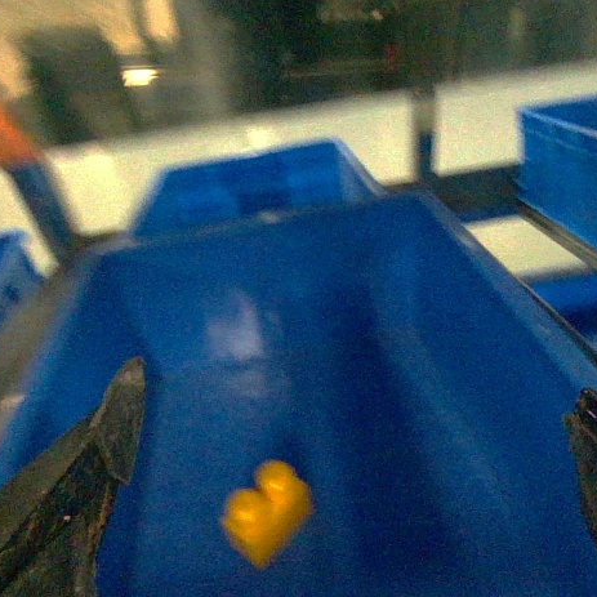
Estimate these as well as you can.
- How far ahead along the tool axis is the yellow block from the TCP? Round it. Say it as you would aloud.
- seventeen centimetres
- Relative to the hand, does the yellow block fall on the left or right?
- left
- Gripper vs the yellow block in the camera picture: move up or move down to point straight at it?
- down
